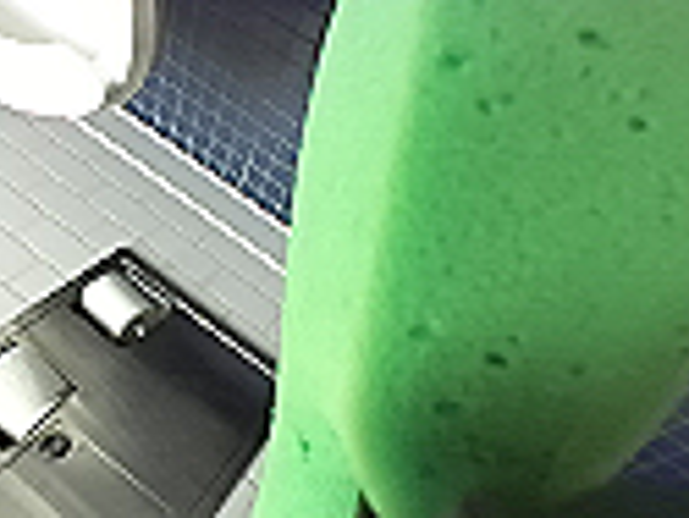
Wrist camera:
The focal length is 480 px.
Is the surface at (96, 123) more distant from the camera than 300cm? nope
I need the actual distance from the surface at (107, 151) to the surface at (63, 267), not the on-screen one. 33.1cm
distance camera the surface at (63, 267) 90.9cm
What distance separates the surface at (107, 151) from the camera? 110.4cm
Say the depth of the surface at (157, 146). 115.8cm
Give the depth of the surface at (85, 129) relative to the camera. 112.2cm
